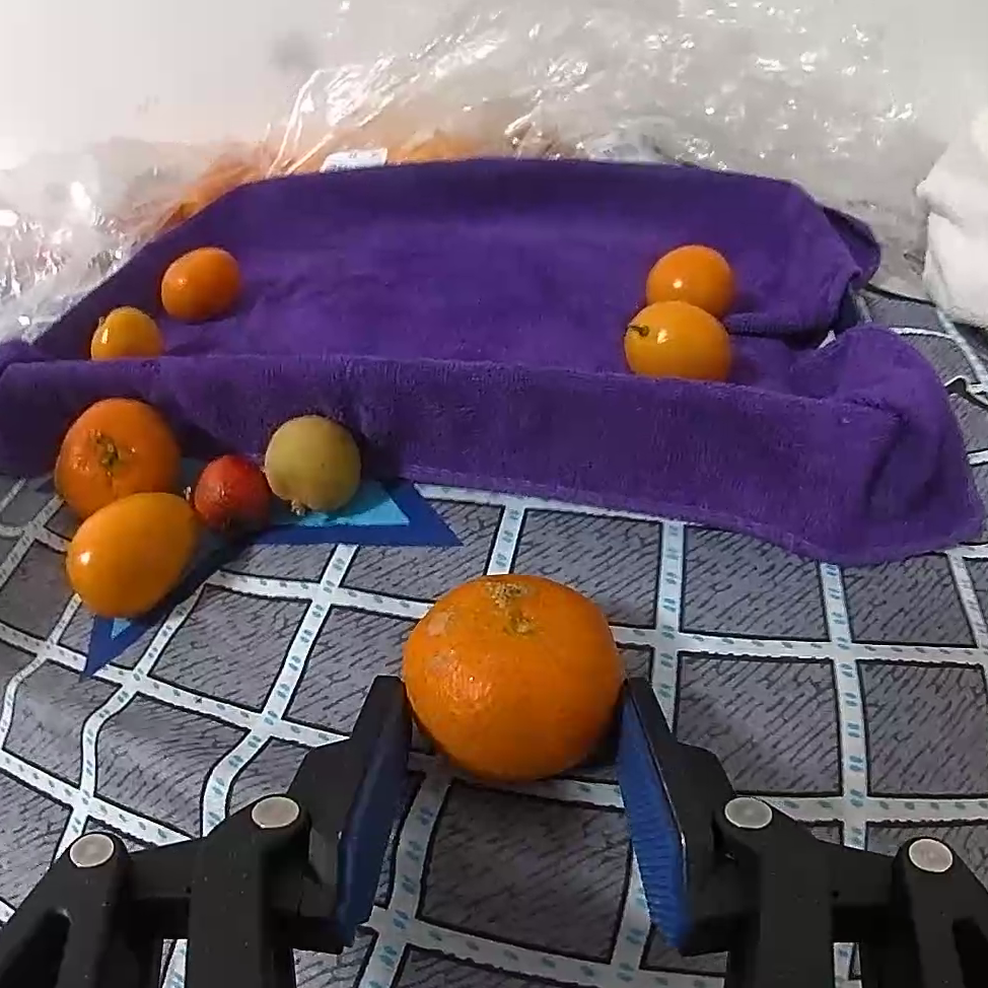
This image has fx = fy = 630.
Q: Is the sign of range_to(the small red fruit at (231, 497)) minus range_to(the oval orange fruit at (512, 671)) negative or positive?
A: positive
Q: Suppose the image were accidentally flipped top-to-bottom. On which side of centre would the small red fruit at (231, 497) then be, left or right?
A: left
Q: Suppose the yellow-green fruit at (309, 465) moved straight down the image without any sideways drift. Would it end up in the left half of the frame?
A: yes
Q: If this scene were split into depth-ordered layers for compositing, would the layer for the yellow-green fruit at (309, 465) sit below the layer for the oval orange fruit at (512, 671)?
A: yes
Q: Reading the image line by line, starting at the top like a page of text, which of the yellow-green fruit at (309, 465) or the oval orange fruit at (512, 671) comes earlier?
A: the yellow-green fruit
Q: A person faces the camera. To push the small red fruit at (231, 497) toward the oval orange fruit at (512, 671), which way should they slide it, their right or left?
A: left
